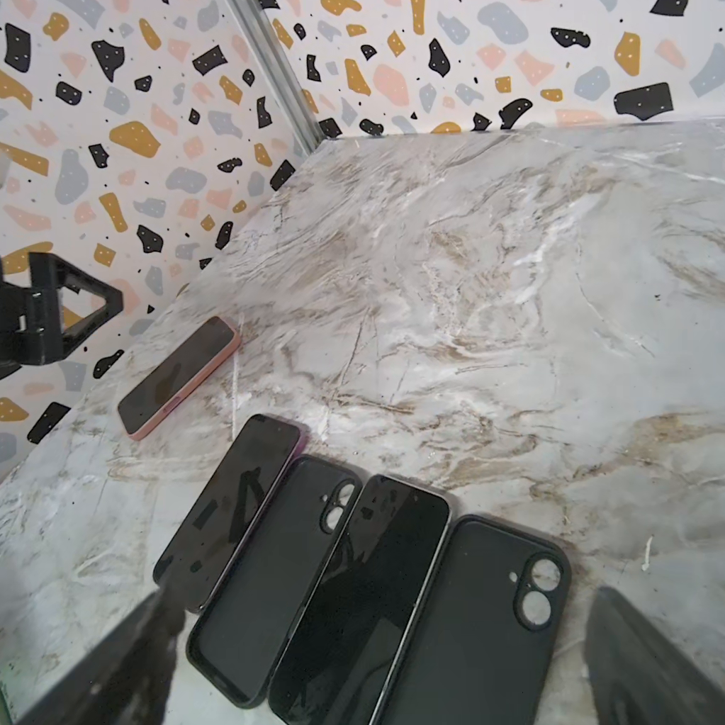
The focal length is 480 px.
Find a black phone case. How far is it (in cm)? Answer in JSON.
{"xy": [456, 722], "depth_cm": 24.7}
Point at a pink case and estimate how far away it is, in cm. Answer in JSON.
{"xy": [234, 344], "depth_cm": 52.9}
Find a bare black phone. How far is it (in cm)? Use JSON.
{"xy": [191, 565], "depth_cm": 36.5}
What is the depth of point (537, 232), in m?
0.455
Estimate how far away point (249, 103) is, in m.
0.764
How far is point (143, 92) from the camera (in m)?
0.654
